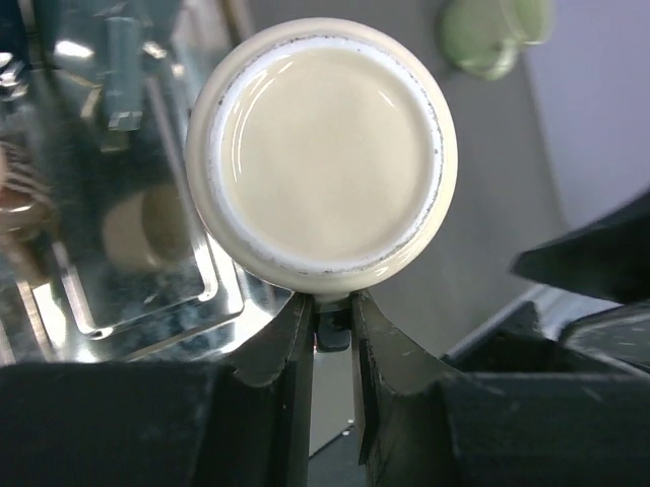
For someone standing across from the camera and looking straight back at it, is the cream mug near (321,156) to the left or right of the pale green ceramic mug near (483,32)?
(A) right (B) left
(A) right

The arm nudges the cream mug near (321,156) directly toward the pale green ceramic mug near (483,32). In which image direction does the cream mug near (321,156) move, right or left?
(A) right (B) left
(A) right

A laser rangefinder at the camera fires one pulse that strikes both the pale green ceramic mug near (483,32) and the cream mug near (321,156). Does the reflection off the pale green ceramic mug near (483,32) come back later?
(A) no (B) yes
(B) yes

